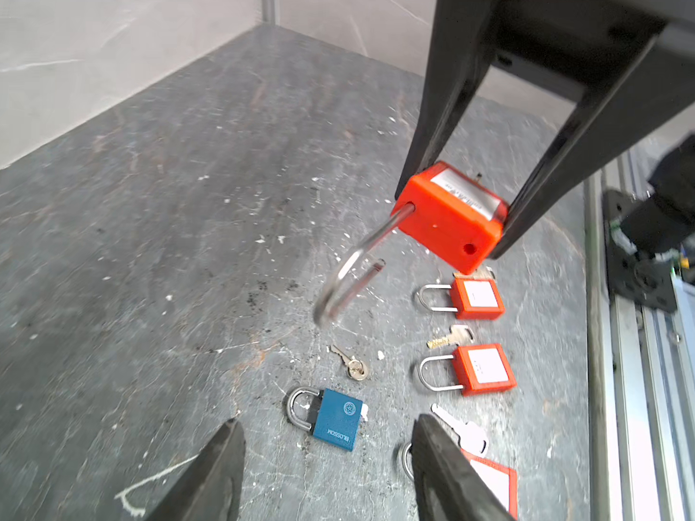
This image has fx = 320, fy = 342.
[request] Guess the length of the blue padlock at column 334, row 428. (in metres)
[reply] 0.062
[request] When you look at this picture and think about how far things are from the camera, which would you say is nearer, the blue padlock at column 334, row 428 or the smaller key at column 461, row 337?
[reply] blue padlock
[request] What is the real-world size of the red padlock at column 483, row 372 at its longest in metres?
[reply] 0.083
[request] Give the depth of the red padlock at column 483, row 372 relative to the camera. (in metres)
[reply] 0.293
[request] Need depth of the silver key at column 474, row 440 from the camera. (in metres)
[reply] 0.278
